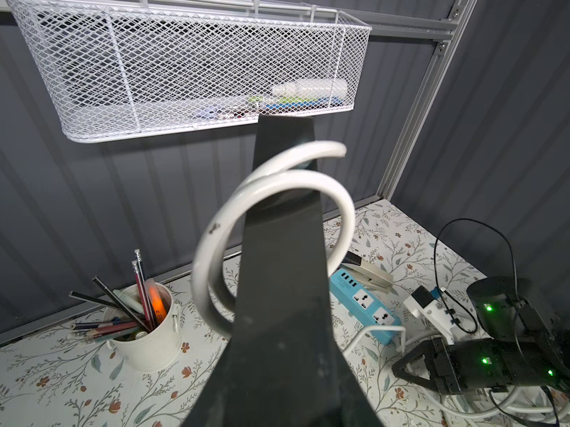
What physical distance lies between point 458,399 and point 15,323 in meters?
0.807

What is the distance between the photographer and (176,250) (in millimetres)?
542

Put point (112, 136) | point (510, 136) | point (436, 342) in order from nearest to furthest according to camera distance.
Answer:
point (112, 136) < point (436, 342) < point (510, 136)

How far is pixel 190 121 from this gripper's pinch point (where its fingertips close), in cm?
26.4

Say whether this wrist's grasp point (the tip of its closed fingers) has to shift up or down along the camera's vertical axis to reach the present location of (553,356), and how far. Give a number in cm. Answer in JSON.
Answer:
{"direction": "down", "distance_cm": 10.1}

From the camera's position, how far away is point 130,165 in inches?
15.33

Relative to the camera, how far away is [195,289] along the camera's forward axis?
8.8 centimetres

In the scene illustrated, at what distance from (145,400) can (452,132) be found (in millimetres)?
862

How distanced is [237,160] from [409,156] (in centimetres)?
56.9

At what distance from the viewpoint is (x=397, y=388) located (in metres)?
0.422

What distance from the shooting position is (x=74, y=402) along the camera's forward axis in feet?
1.167

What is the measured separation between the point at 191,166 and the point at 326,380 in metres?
0.444

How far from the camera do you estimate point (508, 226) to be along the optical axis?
596mm

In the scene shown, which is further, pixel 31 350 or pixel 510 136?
pixel 510 136

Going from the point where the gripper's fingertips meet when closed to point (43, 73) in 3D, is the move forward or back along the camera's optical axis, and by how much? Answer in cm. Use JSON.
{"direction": "forward", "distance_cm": 10.2}

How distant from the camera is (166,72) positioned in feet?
0.902

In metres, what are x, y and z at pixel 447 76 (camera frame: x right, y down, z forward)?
(0.418, -0.331, 0.627)

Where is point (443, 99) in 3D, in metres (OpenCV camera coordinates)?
(0.421, -0.284, 0.646)

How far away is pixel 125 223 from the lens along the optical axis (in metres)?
0.441

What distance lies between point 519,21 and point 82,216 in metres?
0.901

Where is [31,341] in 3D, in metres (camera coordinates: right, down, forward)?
(-0.441, 0.209, 0.405)

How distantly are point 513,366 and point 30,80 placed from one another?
0.678 metres

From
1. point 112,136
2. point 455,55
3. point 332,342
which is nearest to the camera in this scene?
point 332,342

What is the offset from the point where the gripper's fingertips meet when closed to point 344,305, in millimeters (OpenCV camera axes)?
(130, 135, 427)

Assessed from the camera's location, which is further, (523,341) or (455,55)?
(455,55)

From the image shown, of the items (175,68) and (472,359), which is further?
(472,359)

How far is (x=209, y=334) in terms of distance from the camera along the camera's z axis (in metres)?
0.449
